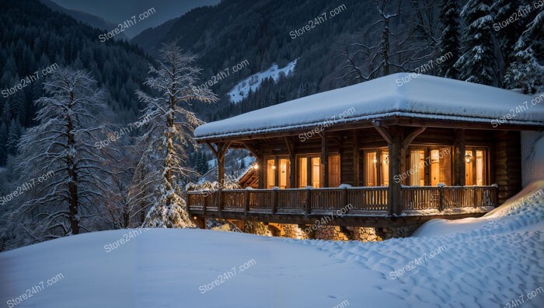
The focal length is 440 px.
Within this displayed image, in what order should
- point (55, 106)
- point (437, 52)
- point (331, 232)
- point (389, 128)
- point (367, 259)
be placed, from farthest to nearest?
1. point (437, 52)
2. point (55, 106)
3. point (331, 232)
4. point (389, 128)
5. point (367, 259)

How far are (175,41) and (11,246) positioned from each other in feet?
53.6

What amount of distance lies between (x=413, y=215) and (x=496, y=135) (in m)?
7.38

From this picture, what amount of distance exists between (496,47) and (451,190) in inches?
738

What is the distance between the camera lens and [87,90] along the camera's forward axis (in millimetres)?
24250

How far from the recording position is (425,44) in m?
34.3

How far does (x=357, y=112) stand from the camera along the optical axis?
46.0 feet

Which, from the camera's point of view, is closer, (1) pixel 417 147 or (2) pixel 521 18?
(1) pixel 417 147

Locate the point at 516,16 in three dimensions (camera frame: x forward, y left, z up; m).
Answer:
(24.62, -13.62, 7.65)

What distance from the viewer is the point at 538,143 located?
17375 mm

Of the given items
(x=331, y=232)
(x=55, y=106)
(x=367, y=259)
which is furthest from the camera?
(x=55, y=106)

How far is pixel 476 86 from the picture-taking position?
19.6m

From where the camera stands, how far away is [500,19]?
26188 mm

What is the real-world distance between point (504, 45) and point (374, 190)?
1849 centimetres

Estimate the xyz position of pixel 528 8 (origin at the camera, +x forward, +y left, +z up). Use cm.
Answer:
(2327, -1349, 767)

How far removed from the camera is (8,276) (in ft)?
23.2

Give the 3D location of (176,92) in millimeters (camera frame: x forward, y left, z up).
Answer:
(24047, 5225, 3321)

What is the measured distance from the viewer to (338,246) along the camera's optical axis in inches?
432

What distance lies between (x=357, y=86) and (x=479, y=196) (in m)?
6.50

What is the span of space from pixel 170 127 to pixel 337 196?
38.3 feet

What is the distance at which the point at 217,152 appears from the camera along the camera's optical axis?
20.8 meters

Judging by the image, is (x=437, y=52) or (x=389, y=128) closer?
(x=389, y=128)

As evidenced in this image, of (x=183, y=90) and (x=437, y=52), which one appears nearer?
(x=183, y=90)
